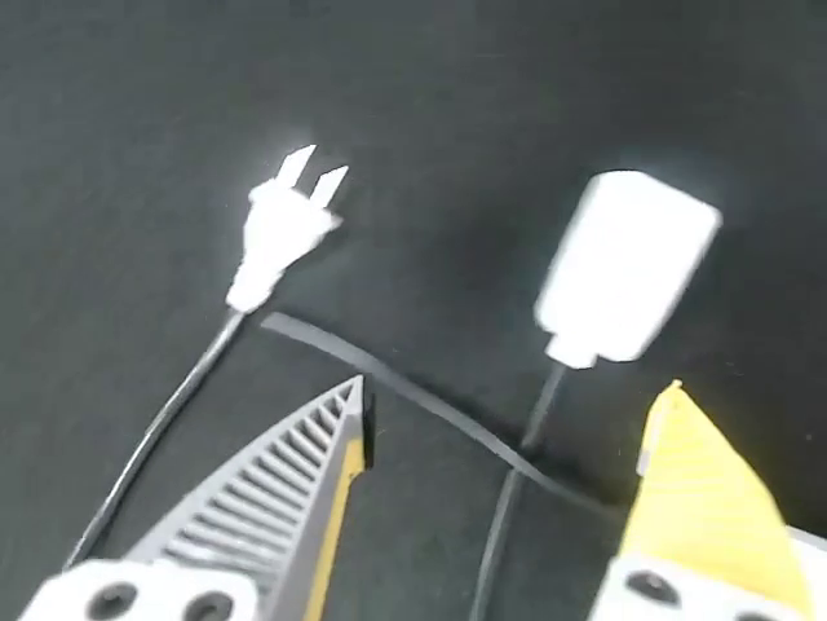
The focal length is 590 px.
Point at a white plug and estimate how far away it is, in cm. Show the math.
Pixel: (288, 223)
Endpoints: (249, 199), (305, 253)
Size in pixels = sqrt((305 - 249)^2 + (253 - 199)^2) = 78 px
True size ≈ 2.6 cm
Distance from the camera = focal length * true size / size in pixels = 590 * 2.6 / 78 = 19.7 cm
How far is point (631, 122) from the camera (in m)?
0.187
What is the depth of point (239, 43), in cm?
19.7
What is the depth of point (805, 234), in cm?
18.2
